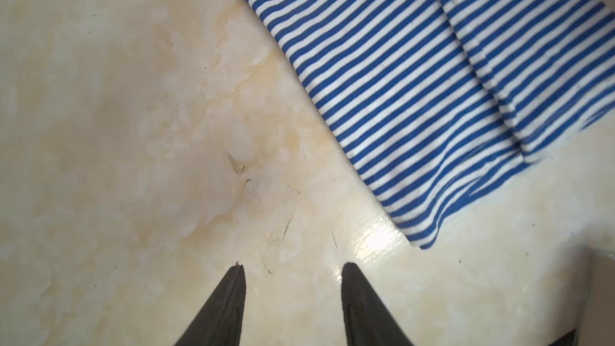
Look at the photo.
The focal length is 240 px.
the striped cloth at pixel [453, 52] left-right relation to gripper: right
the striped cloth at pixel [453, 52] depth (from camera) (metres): 0.172
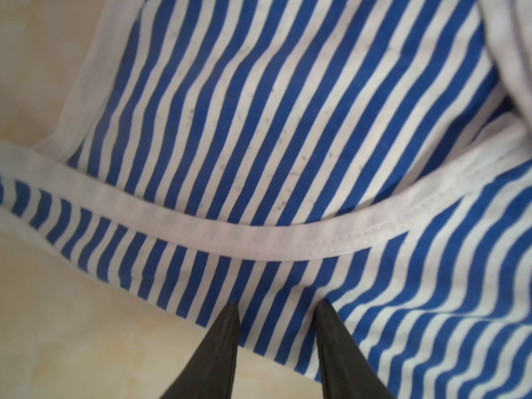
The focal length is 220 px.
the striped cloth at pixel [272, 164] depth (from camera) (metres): 0.083
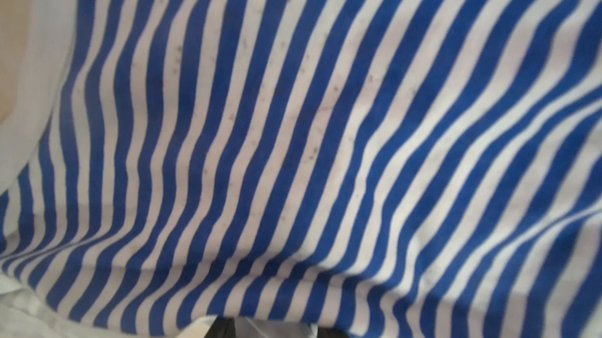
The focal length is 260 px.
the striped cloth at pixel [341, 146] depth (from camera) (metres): 0.076
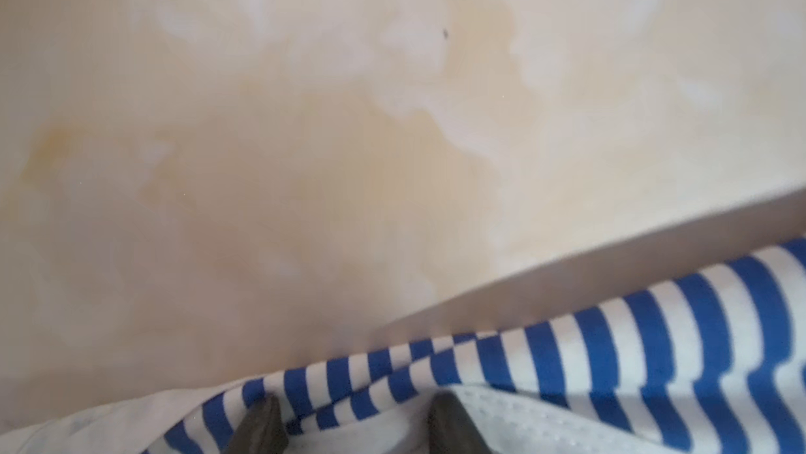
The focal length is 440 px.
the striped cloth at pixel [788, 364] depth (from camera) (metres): 0.077
